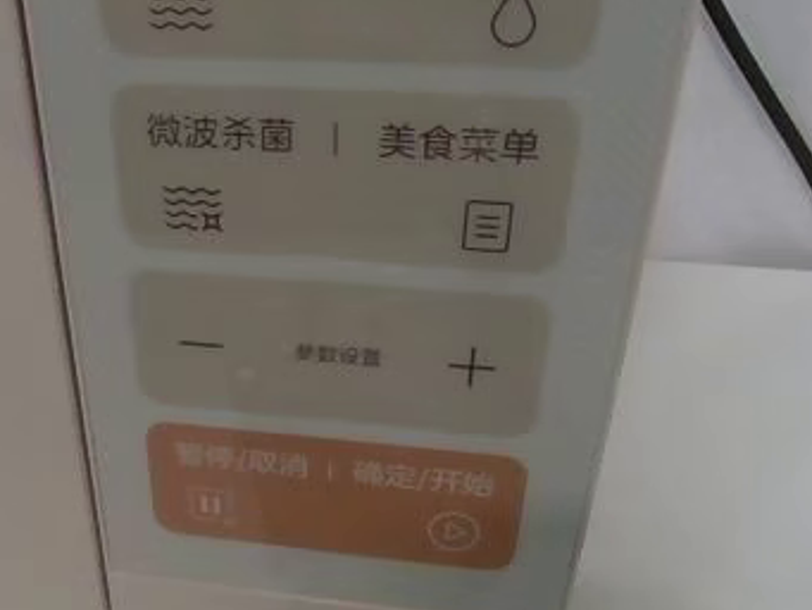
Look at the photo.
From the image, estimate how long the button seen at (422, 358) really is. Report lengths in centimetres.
5.9 centimeters.
